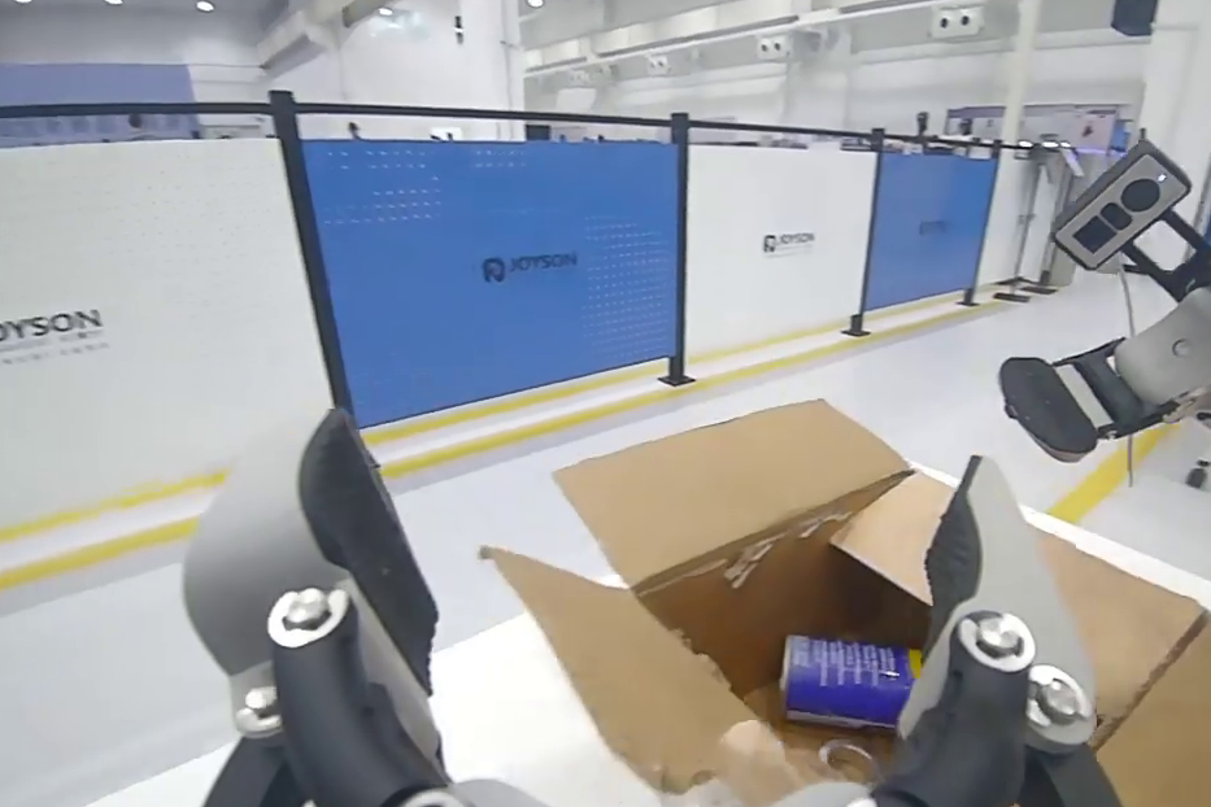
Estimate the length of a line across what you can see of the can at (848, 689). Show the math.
Real size ~ 6.5 cm
Edges: (844, 729), (853, 643)
Apparent size = sqrt((853 - 844)**2 + (729 - 643)**2) = 86 px
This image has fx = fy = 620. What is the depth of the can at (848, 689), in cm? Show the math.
Depth = focal length * real size / apparent size = 620 * 6.5 / 86 = 46.9 cm
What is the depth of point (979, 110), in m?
6.71
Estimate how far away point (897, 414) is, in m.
2.70
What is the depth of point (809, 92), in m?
7.39
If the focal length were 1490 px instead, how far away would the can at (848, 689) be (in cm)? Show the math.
Depth = focal length * real size / apparent size = 1490 * 6.5 / 86 = 112.6 cm
